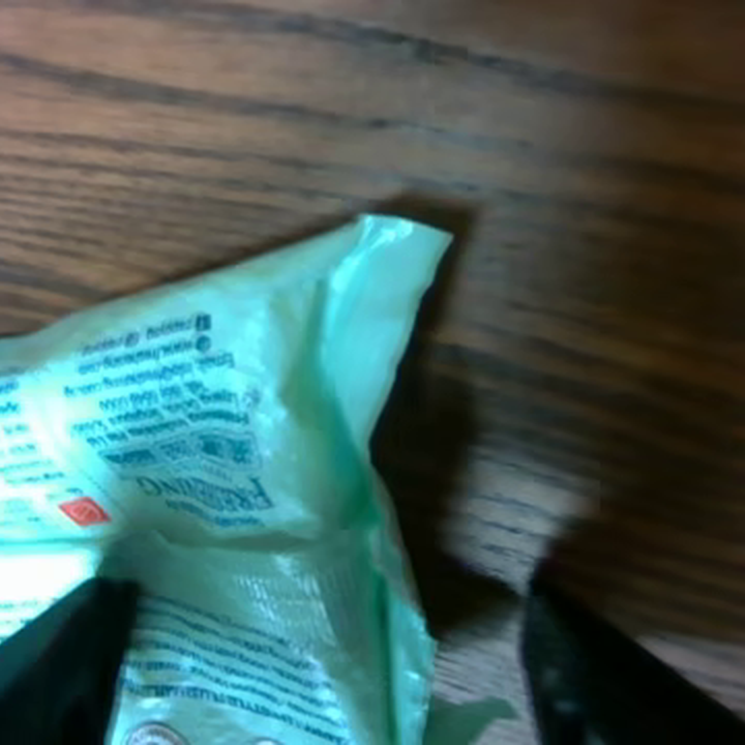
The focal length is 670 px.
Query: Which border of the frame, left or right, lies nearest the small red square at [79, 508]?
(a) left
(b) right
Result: (a) left
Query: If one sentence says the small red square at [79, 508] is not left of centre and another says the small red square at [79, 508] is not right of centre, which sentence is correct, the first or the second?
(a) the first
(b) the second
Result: (b) the second
